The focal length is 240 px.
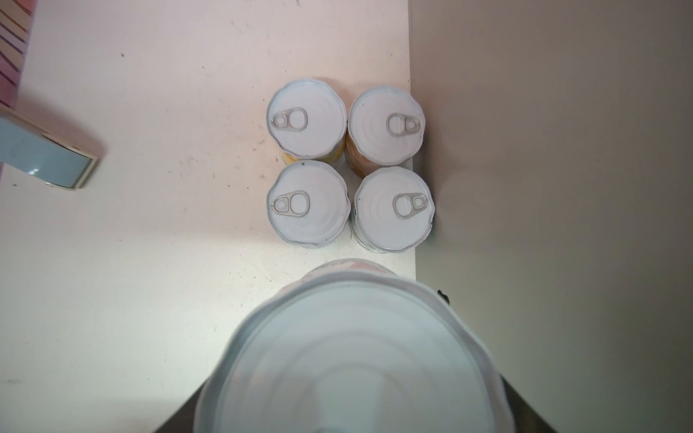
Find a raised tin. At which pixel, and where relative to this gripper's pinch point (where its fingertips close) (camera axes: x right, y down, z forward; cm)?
[348,348], offset (0.1, -1.7, -3.0)

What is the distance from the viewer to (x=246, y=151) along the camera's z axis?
0.282 metres

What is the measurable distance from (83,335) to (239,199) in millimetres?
196

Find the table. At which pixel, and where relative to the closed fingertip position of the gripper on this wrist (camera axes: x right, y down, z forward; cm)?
[150, 262], offset (-21.1, -0.1, 16.4)

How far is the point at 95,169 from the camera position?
0.878 feet

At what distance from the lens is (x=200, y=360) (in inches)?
9.79

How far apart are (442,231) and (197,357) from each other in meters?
0.271

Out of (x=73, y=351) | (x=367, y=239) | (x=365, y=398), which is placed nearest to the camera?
(x=365, y=398)

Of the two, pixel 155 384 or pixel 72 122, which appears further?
pixel 72 122

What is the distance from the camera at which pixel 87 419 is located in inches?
9.26

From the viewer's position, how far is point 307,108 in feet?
0.748

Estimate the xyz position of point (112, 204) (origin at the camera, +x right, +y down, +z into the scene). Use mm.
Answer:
(-258, -8, 264)

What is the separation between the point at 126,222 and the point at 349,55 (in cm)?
31.5

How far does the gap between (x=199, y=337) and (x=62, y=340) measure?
13.3cm

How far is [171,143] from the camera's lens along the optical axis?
27.7cm

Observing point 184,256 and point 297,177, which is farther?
point 184,256

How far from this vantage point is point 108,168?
0.268 metres

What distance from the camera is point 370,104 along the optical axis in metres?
0.234

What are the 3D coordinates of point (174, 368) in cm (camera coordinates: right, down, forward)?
(-17.7, 14.9, 24.6)
